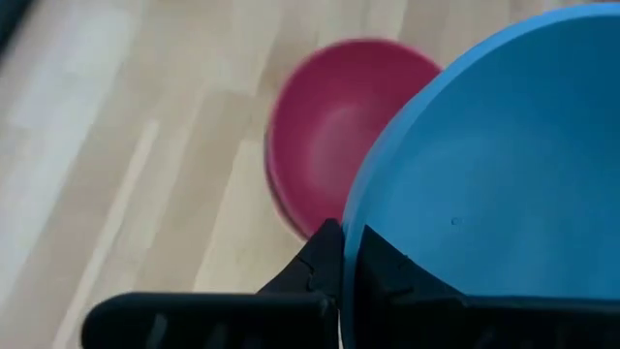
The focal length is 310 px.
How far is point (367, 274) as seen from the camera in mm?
72

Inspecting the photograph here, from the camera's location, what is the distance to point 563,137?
0.128 meters

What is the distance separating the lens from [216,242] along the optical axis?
0.970ft

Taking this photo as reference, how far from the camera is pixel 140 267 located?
0.281 metres

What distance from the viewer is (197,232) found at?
11.62 inches

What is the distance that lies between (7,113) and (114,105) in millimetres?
92

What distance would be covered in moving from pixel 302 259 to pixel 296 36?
0.336 metres

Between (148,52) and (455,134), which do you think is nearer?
(455,134)

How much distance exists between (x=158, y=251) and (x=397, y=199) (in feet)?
0.817

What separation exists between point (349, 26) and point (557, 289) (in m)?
0.331

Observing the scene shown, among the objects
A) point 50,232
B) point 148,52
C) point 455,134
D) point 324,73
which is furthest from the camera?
point 148,52

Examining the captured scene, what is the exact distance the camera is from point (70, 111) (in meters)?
0.301

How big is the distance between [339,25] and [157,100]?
22.0 centimetres

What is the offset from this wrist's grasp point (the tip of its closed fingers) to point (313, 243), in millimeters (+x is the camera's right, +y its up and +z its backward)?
(-10, 2, 28)

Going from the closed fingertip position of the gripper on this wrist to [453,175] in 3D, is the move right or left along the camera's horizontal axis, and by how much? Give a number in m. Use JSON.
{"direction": "right", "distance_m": 0.046}

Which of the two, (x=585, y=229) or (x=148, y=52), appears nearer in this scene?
(x=585, y=229)

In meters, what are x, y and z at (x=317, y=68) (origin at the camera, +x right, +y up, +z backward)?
(0.003, 0.074, -0.212)

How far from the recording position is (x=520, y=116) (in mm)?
121

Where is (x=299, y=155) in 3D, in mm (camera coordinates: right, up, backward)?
(-9, 16, -225)

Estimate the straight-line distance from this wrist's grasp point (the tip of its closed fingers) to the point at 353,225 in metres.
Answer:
0.022

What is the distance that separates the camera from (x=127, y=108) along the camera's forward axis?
310 millimetres

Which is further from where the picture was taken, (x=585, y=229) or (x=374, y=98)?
(x=374, y=98)

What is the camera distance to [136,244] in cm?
28.5

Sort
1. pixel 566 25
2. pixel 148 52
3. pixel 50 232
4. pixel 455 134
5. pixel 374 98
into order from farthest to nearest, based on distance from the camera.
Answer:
pixel 148 52
pixel 50 232
pixel 374 98
pixel 455 134
pixel 566 25

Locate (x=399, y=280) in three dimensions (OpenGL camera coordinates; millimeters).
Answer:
(17, -20, -62)

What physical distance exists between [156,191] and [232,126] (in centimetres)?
9.6

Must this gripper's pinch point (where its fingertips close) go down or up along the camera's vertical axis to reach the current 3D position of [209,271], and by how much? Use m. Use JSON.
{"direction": "down", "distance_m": 0.068}
